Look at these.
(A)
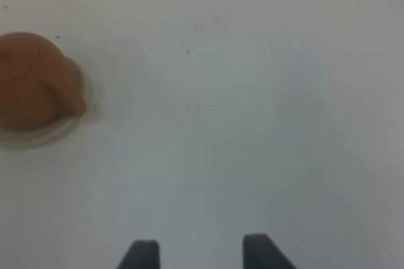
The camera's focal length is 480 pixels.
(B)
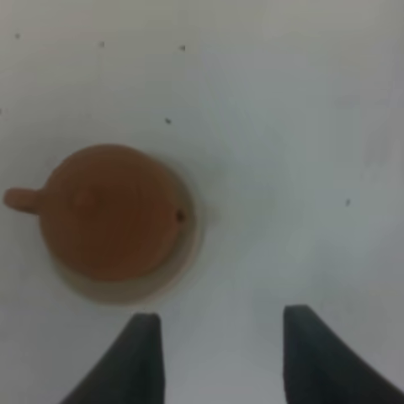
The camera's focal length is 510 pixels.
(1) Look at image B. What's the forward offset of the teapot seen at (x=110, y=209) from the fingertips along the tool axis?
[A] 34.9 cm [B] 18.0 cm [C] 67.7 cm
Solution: [B]
